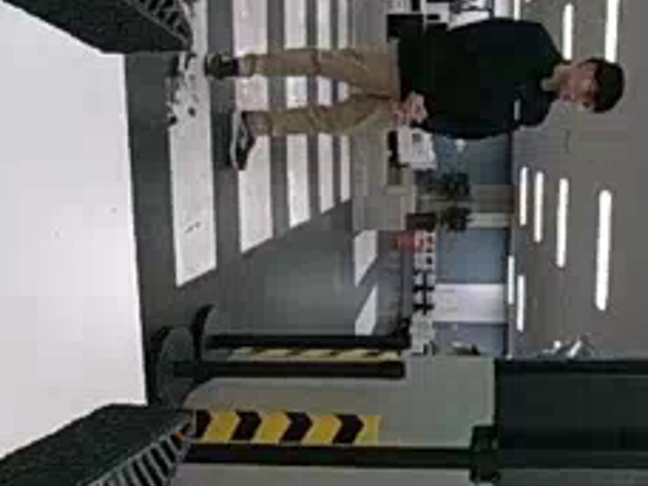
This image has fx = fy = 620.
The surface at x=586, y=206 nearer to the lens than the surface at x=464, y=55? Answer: no
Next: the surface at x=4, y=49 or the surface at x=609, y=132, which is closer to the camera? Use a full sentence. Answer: In the depth comparison of the surface at x=4, y=49 and the surface at x=609, y=132, the closer one is the surface at x=4, y=49.
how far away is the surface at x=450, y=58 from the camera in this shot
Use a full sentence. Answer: In camera coordinates, the surface at x=450, y=58 has a depth of 2.80 meters.
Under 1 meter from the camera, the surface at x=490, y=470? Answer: no
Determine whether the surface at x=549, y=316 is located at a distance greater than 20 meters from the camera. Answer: no
